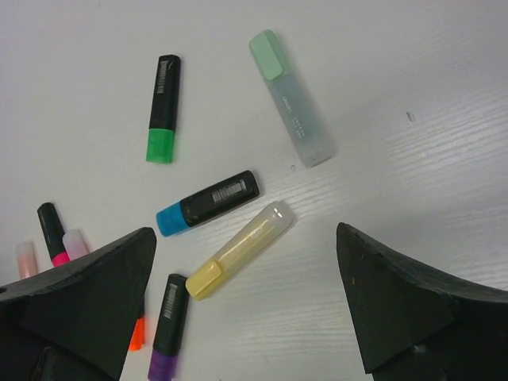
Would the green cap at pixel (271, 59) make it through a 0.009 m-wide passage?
No.

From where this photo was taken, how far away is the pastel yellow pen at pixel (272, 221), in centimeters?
25.1 cm.

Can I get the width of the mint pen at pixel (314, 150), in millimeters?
23 mm.

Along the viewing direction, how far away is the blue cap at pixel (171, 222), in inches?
11.4 in.

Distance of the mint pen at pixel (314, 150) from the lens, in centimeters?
23.7 cm.

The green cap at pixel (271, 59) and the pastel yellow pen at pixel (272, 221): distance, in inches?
5.1 in.

